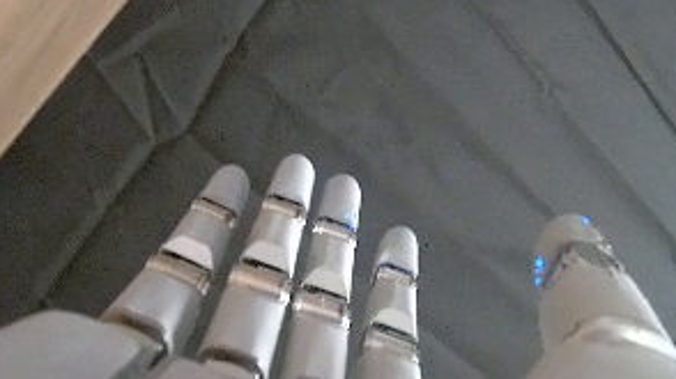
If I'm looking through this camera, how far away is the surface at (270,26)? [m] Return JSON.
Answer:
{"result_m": 0.554}
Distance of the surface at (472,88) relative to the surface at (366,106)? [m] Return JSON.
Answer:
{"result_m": 0.122}
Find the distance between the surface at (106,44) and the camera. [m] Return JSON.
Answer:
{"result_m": 0.530}
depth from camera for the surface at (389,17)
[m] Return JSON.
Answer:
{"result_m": 0.571}
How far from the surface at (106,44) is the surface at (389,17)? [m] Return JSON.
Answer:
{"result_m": 0.284}
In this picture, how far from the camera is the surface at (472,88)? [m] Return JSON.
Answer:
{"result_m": 0.594}
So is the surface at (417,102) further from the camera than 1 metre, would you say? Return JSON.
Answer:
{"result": false}
